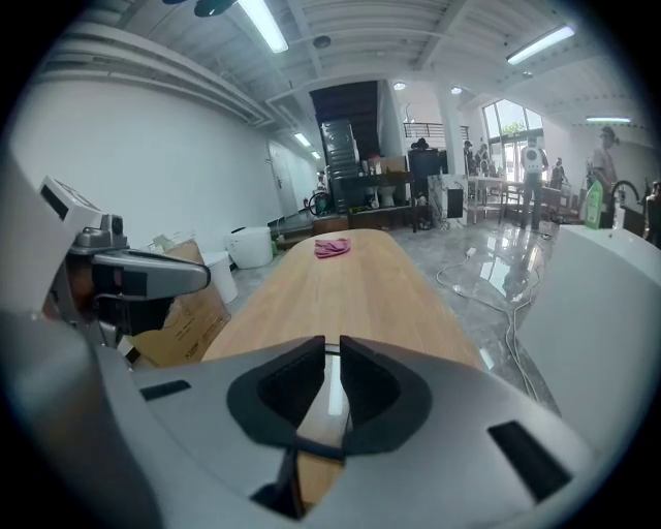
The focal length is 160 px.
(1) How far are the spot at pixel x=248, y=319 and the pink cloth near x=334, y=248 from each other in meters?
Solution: 0.41
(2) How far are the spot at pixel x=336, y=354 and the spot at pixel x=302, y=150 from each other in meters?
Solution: 6.61
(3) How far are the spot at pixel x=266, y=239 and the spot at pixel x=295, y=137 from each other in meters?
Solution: 3.94
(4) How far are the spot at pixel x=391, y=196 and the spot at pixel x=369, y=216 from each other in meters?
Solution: 0.59
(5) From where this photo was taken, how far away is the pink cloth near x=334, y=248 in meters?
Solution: 0.62
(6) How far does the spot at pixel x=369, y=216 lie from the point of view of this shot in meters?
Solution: 2.42
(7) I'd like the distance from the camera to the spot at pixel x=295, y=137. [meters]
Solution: 3.84
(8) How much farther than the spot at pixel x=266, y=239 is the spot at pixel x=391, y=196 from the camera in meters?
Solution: 0.61
